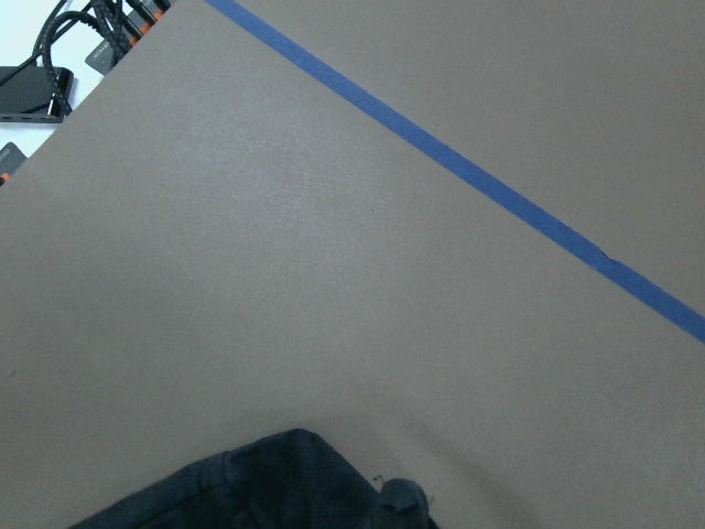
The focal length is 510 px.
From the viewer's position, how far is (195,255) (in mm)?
254

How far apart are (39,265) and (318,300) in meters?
0.147

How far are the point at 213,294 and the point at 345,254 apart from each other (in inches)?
2.65

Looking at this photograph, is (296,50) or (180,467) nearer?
(180,467)

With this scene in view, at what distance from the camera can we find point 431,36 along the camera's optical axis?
0.273 m

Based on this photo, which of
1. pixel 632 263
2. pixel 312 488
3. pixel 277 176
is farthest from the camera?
pixel 277 176

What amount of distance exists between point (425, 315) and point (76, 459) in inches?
6.83

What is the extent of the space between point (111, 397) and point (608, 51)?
0.984 feet

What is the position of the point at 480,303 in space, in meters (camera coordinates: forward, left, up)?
(0.235, -0.058, -0.019)

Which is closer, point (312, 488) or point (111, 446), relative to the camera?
point (312, 488)

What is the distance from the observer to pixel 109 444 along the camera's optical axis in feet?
0.766

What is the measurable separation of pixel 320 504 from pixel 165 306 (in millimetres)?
117

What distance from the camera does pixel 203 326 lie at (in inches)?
9.61

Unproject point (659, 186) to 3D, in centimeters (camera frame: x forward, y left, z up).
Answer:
(24.0, -14.4, 3.6)

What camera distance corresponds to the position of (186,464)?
0.228 metres

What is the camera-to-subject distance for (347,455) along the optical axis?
22.2cm

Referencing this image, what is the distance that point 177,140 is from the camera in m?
0.272

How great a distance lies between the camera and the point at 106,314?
250 mm

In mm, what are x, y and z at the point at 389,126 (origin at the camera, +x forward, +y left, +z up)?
(262, -18, 70)

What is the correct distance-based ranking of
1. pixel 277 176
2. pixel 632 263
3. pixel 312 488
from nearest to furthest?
1. pixel 312 488
2. pixel 632 263
3. pixel 277 176

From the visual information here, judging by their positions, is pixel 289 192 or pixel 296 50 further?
pixel 296 50

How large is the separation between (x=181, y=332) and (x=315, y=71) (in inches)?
6.03

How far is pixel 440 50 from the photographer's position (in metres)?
0.271
